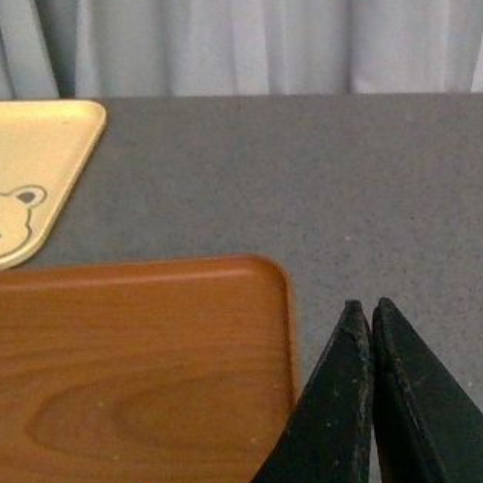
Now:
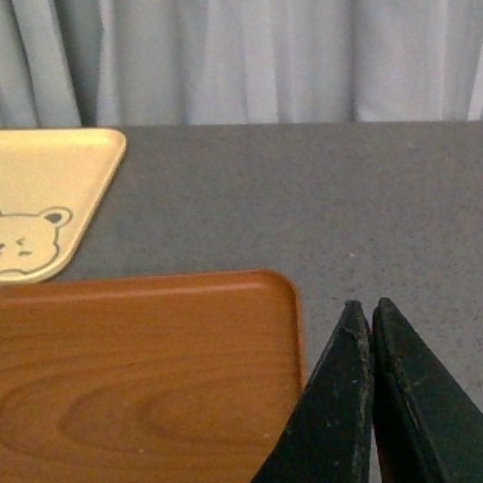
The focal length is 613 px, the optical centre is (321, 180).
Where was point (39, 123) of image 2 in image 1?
[12, 93]
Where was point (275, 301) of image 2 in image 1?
[265, 288]
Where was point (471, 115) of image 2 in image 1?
[475, 85]
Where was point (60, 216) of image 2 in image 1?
[33, 196]
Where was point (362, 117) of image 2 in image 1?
[359, 87]
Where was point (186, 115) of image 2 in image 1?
[170, 84]
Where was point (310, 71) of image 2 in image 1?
[303, 39]
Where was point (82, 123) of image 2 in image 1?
[58, 93]
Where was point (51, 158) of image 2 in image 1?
[25, 132]
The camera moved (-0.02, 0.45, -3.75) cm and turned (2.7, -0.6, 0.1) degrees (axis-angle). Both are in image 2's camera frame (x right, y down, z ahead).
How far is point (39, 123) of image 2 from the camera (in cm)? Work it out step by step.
Same point in image 1: (12, 93)
Lens distortion: small
Corrected for the turn = (12, 93) rotated by (-2.7, 0.6, -0.1) degrees = (22, 123)
Parallax in x = 22 - 39 = -17 px
Pixels from centre = 22 - 321 = -299 px
Depth = (focal length × move right - pixels from centre × move ahead) / parallax = (613 × (-0.02) - (-299) × (-3.75)) / (-17) = (-12.26 - 1121.25) / (-17) = -1133.51 / (-17) = 66.7 cm
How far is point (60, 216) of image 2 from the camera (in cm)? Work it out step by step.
Same point in image 1: (33, 196)
Lens distortion: small
Corrected for the turn = (33, 196) rotated by (-2.7, 0.6, -0.1) degrees = (40, 225)
Parallax in x = 40 - 60 = -20 px
Pixels from centre = 40 - 321 = -281 px
Depth = (focal length × move right - pixels from centre × move ahead) / parallax = (613 × (-0.02) - (-281) × (-3.75)) / (-20) = (-12.26 - 1053.75) / (-20) = -1066.01 / (-20) = 53.3 cm
